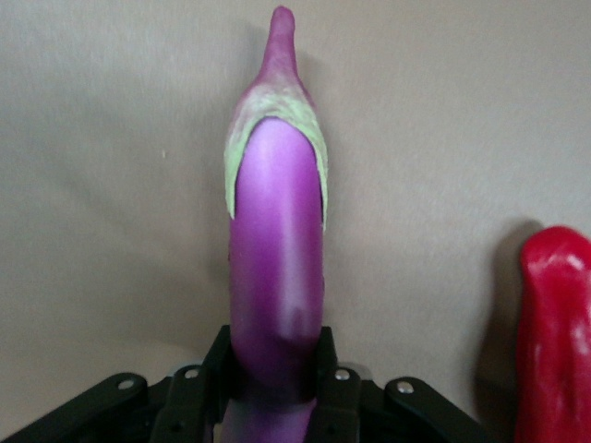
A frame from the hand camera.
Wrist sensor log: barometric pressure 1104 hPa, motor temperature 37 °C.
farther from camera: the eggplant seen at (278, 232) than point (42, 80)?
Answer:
nope
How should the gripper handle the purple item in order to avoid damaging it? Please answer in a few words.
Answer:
Grip gently around its middle.
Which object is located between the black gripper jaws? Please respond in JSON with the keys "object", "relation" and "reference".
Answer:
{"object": "eggplant", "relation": "between", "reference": "black gripper jaws"}
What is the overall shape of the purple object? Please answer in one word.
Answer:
Elongated
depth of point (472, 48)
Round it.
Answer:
0.15 metres
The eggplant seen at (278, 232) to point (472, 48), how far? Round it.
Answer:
0.11 metres
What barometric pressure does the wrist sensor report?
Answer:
The wrist sensor reports a barometric pressure of 1104 hPa.
